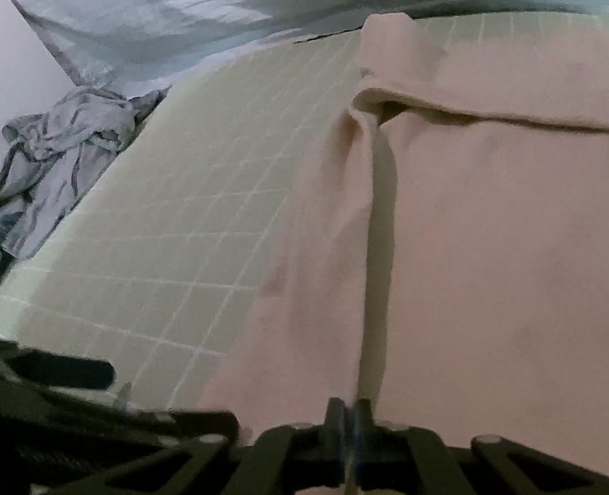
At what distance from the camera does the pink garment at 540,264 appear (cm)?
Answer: About 18.0 cm.
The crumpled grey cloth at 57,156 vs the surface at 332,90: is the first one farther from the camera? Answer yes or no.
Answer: Yes.
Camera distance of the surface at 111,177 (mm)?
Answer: About 539 mm.
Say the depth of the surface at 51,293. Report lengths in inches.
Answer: About 15.3 in.
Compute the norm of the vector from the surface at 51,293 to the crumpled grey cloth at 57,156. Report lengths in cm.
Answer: About 36.2 cm.
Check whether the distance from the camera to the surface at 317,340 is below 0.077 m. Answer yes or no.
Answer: No.
